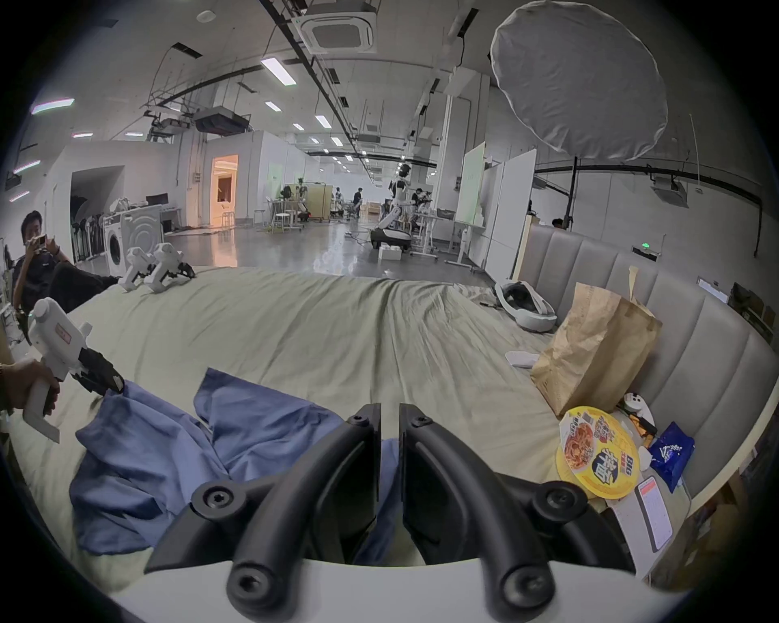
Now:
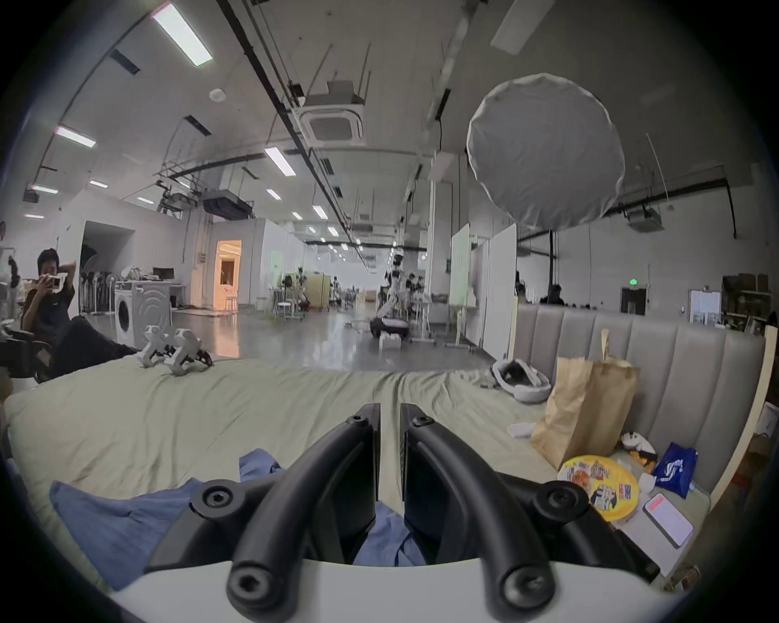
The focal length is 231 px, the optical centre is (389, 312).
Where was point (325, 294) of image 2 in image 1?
[326, 205]
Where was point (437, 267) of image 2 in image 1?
[446, 183]
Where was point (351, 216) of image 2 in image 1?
[357, 126]
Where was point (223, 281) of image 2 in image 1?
[220, 199]
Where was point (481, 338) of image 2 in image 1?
[485, 259]
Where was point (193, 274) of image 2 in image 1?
[188, 196]
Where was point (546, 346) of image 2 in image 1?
[556, 274]
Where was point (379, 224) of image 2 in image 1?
[387, 136]
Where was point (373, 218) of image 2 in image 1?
[381, 130]
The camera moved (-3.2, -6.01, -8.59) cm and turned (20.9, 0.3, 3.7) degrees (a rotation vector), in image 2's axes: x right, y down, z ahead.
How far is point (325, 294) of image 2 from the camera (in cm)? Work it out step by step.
Same point in image 1: (326, 205)
Lens distortion: too large to triangulate
Depth by eye: about 686.1 cm
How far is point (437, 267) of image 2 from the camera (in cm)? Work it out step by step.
Same point in image 1: (446, 183)
Lens distortion: too large to triangulate
Depth by eye: about 590.5 cm
